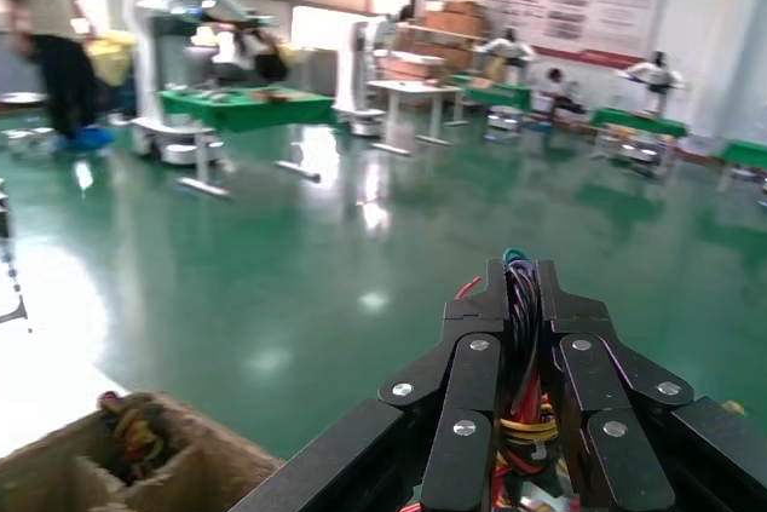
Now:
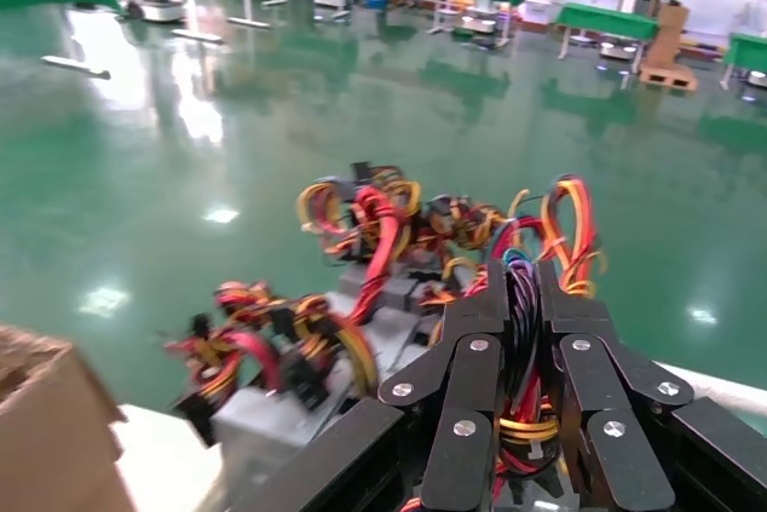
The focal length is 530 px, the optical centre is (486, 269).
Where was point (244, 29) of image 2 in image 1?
[428, 145]
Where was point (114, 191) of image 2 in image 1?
[302, 276]
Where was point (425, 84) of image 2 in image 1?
[579, 203]
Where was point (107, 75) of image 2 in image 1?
[317, 178]
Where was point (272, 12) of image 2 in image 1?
[452, 131]
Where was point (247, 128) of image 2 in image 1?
[413, 229]
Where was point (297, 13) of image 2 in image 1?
[472, 133]
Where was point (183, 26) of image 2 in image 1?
[380, 140]
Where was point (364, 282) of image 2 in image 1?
hidden
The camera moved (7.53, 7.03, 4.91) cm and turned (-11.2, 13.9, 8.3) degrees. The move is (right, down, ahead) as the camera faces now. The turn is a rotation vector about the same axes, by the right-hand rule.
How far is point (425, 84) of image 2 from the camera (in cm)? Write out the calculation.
Match in image 1: (579, 203)
Lens distortion: small
With the camera's turn undone = (579, 203) rotated by (11.2, -13.9, -8.3) degrees = (432, 91)
Parallax in x = 432 - 425 = 7 px, too small to triangulate
Depth by eye: about 464.8 cm
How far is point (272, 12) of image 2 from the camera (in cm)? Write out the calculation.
Match in image 1: (452, 131)
Lens distortion: small
With the camera's turn undone = (452, 131) rotated by (11.2, -13.9, -8.3) degrees = (279, 19)
Parallax in x = 279 - 272 = 7 px, too small to triangulate
Depth by eye: about 605.9 cm
